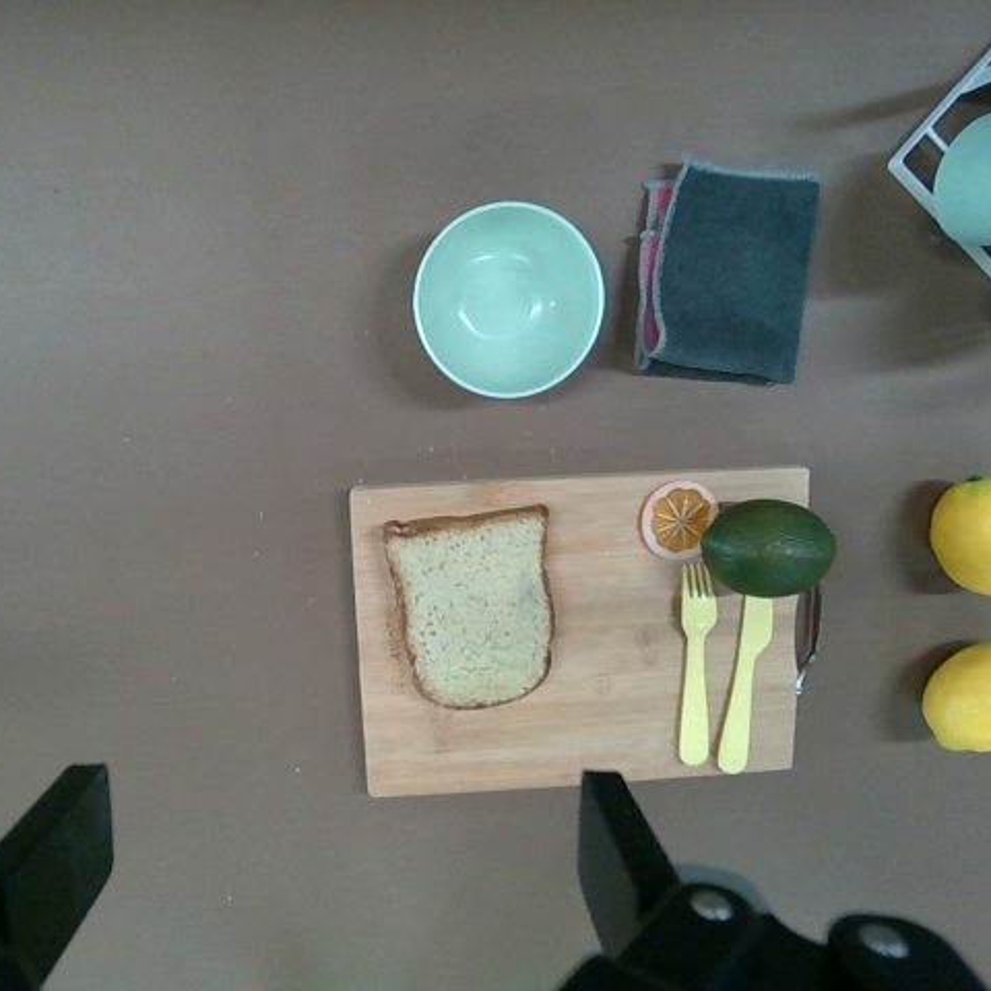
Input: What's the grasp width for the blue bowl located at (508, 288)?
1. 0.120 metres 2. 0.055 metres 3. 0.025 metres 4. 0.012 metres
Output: 1
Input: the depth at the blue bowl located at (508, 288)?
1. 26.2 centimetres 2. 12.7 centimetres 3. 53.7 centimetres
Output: 3
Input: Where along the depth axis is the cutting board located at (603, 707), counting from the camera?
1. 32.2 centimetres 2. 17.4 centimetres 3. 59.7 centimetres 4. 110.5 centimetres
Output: 3
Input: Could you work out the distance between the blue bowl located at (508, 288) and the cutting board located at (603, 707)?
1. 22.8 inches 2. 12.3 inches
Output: 2
